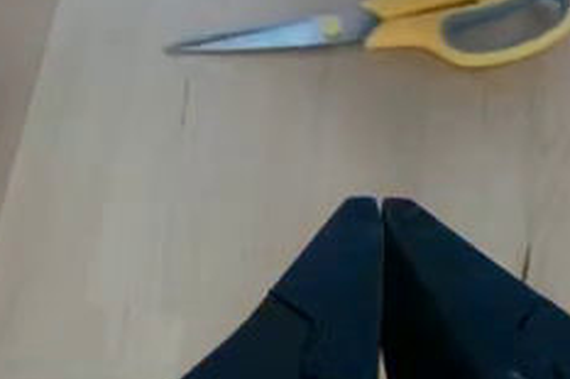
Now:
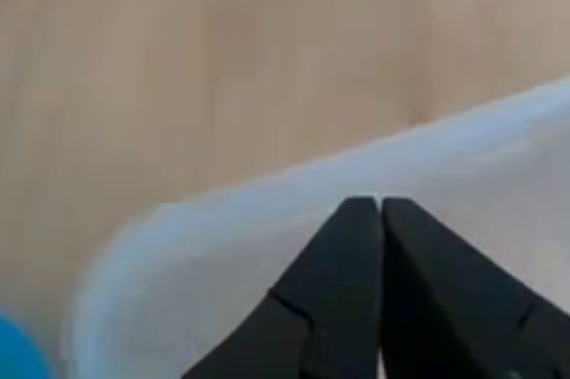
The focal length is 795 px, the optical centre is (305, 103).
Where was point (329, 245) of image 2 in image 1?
on the gripper
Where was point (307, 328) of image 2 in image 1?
on the gripper
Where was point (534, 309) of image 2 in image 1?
on the gripper
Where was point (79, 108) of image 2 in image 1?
out of view
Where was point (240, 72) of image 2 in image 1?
out of view
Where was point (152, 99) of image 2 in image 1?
out of view
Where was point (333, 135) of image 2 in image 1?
out of view
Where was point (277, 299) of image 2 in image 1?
on the gripper
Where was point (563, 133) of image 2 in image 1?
out of view
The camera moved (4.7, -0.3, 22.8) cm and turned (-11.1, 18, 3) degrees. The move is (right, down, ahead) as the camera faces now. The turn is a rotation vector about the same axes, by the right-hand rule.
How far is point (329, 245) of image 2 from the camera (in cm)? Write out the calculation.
Same point in image 1: it moves with the camera, so can't triangulate
Estimated depth ≈ 8.8 cm
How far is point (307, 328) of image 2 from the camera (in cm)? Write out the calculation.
Same point in image 1: it moves with the camera, so can't triangulate
Estimated depth ≈ 6.8 cm
